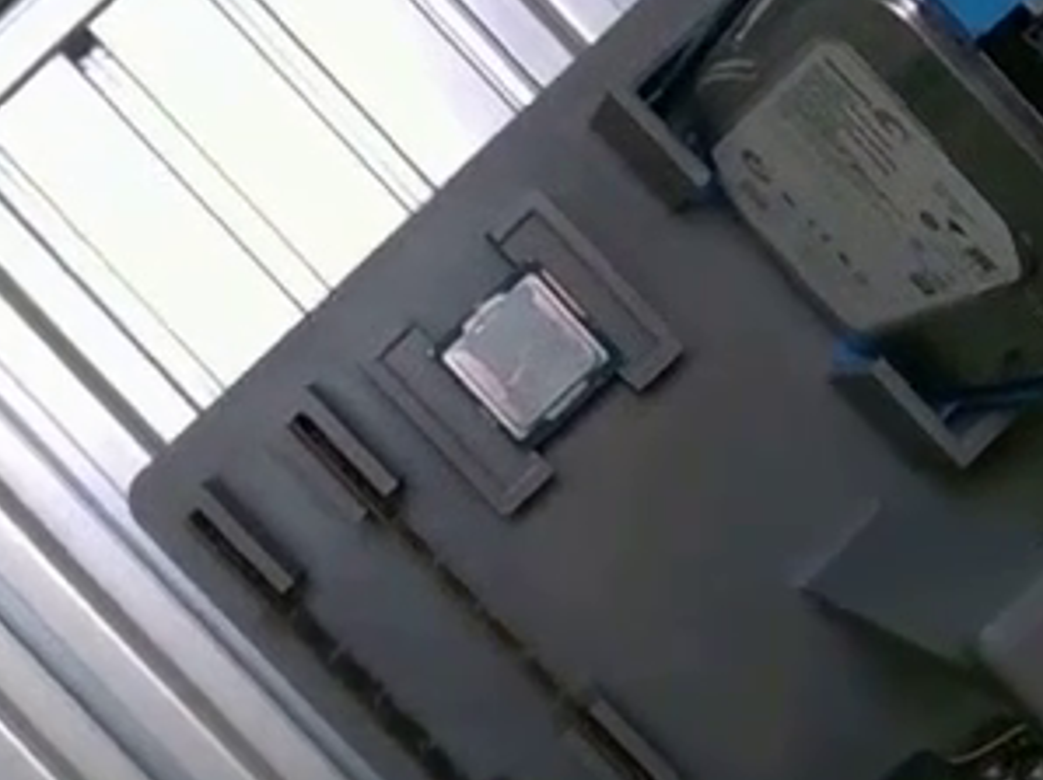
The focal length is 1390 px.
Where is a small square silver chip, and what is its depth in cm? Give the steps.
Position in the image: (530, 355)
Edge pixels: (479, 307), (576, 404)
Span in pixels = √((576 − 479)² + (404 − 307)²) = 137 px
Actual span ≈ 3.5 cm
Depth = focal length × actual span ÷ span in pixels = 1390 × 3.5 ÷ 137 = 35.5 cm
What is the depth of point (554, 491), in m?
0.37
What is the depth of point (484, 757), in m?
0.37
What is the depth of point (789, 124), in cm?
28.8
